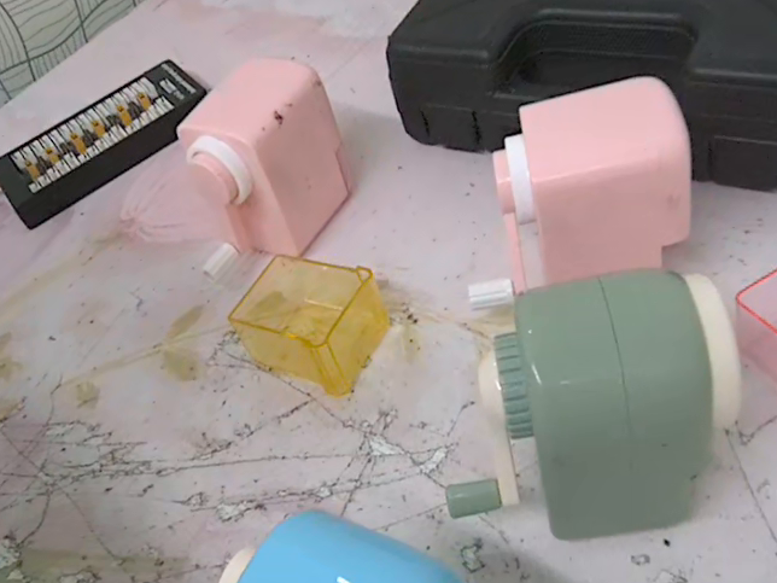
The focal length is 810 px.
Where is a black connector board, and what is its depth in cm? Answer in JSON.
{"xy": [128, 126], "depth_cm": 53.8}
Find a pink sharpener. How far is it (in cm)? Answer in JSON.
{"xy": [257, 135], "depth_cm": 38.9}
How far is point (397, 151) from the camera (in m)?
0.483
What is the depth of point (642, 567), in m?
0.290
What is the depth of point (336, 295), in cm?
37.1
